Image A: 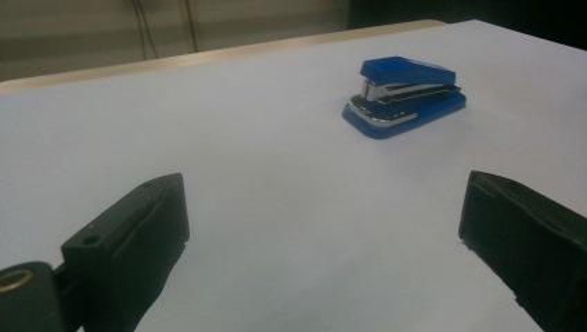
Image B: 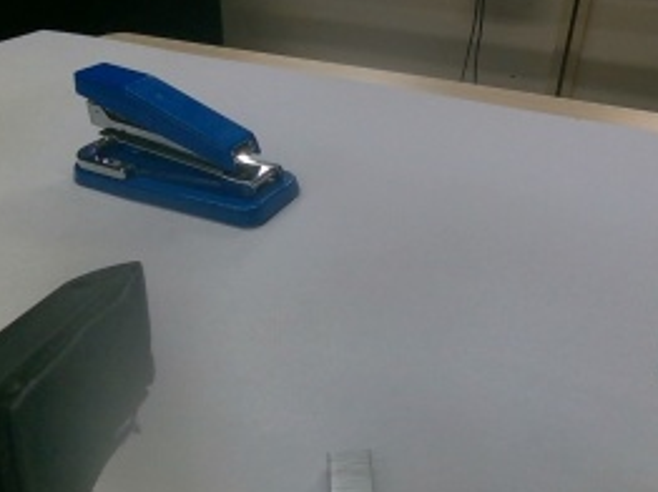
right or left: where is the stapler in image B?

left

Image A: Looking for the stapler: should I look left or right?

right

